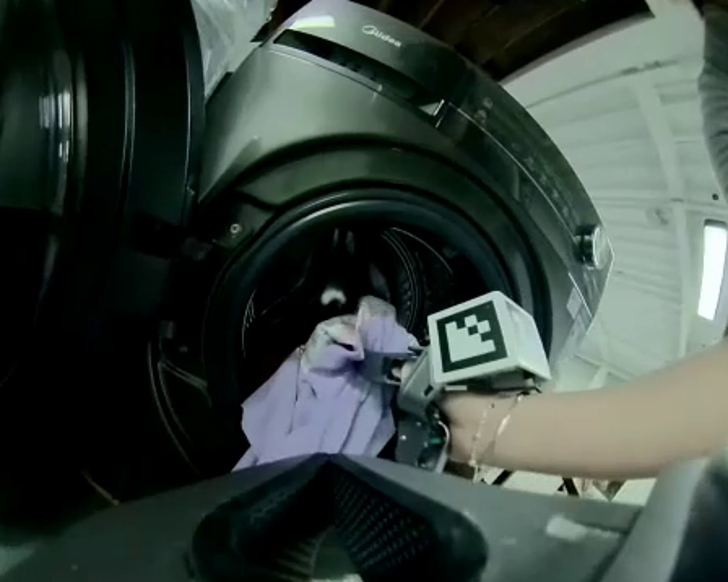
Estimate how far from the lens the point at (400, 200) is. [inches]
approx. 9.4 inches
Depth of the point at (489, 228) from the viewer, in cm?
approx. 26.6 centimetres
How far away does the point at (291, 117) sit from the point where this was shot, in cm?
approx. 19.9 centimetres
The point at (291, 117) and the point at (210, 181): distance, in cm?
approx. 9.2 centimetres
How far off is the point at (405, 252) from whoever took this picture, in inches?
approx. 27.8 inches
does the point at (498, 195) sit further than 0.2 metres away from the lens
yes
